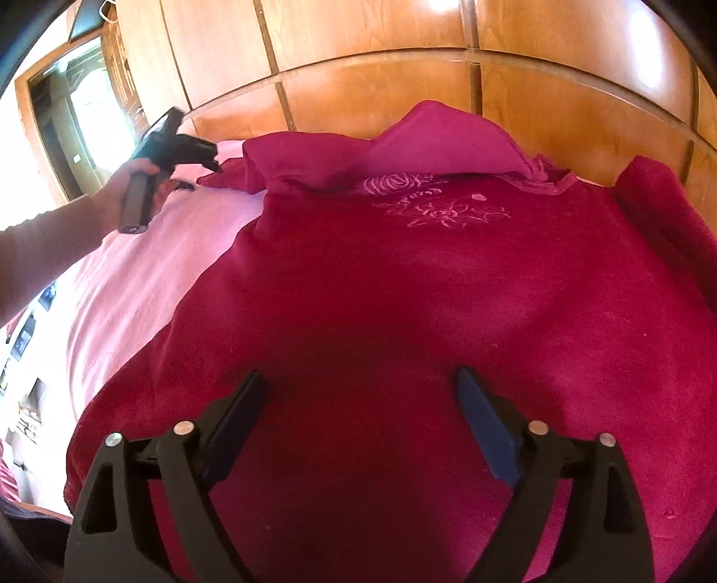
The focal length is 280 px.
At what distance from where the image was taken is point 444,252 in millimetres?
170

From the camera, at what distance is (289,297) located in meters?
0.162

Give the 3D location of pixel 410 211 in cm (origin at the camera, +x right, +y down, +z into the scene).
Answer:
(4.1, -7.0, 20.7)

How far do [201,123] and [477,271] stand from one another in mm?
912

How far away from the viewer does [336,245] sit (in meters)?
0.189

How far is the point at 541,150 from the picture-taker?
32.6 centimetres

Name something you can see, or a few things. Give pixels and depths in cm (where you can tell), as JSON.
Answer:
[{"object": "embroidered rose motif", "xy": [431, 206], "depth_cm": 20.8}, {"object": "crimson garment", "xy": [403, 314], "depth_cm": 14.3}, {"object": "pink sheet", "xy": [135, 287]}, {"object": "wooden headboard", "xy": [403, 85], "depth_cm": 36.6}]

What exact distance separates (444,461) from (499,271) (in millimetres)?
114

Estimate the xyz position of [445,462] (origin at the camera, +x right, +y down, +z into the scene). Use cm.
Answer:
(3.5, 6.4, 9.3)

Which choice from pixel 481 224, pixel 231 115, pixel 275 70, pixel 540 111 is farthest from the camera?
pixel 231 115

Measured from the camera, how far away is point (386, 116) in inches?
16.87

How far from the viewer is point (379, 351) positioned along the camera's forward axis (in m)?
0.132

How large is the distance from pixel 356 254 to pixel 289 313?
5.9 centimetres

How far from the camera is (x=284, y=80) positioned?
1.451 ft

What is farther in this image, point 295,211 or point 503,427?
point 295,211

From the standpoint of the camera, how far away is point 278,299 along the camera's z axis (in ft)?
0.532

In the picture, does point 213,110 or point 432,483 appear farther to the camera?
point 213,110

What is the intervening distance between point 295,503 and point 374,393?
0.198ft
